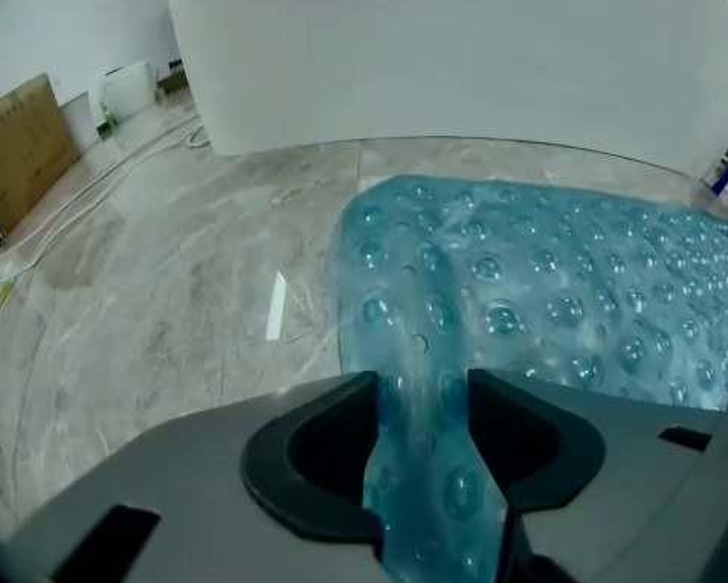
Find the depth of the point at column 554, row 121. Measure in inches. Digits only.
8.5
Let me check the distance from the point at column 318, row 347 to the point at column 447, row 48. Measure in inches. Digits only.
13.0
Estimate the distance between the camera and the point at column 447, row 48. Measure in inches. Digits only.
6.6
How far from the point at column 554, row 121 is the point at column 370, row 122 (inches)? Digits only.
11.3
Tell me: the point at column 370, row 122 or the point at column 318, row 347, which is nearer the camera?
point at column 318, row 347
